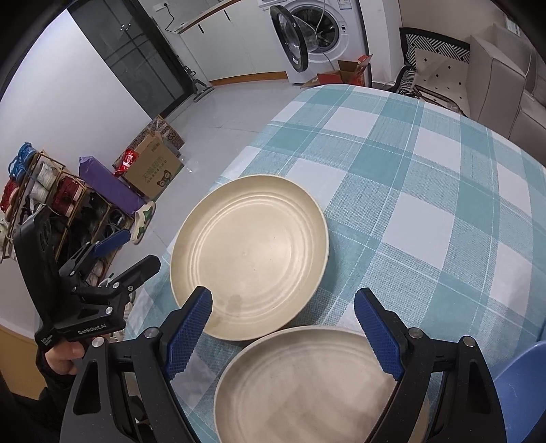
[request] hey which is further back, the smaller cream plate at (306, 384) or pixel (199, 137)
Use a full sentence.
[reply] Of the smaller cream plate at (306, 384) and pixel (199, 137), the one with the larger depth is pixel (199, 137).
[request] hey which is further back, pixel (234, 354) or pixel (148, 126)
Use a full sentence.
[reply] Of pixel (234, 354) and pixel (148, 126), the one with the larger depth is pixel (148, 126).
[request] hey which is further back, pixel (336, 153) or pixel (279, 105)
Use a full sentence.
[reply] Of pixel (336, 153) and pixel (279, 105), the one with the larger depth is pixel (279, 105).
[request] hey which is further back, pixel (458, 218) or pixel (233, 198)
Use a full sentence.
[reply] Of pixel (458, 218) and pixel (233, 198), the one with the larger depth is pixel (233, 198).
